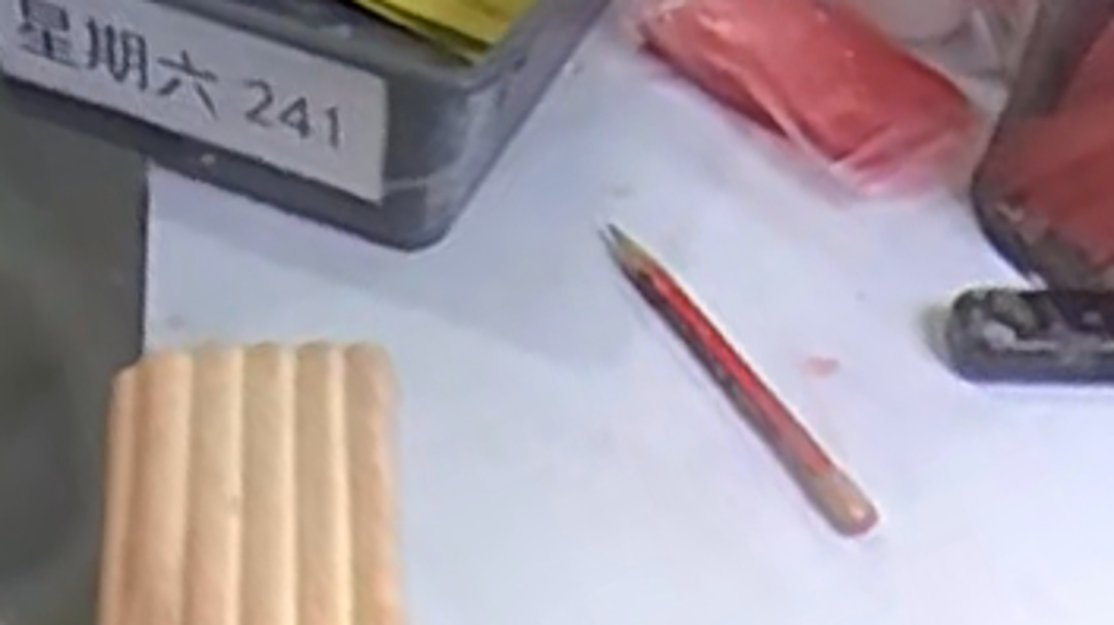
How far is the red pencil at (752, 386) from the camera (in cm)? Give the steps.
Edge pixels: (609, 226), (866, 533)
Real size parallel to the image plane ≈ 9.7 cm
Apparent size = √((866 − 609)² + (533 − 226)²) = 400 px
Focal length ≈ 1870 px
Depth = focal length × real size ÷ apparent size = 1870 × 9.7 ÷ 400 = 45.3 cm
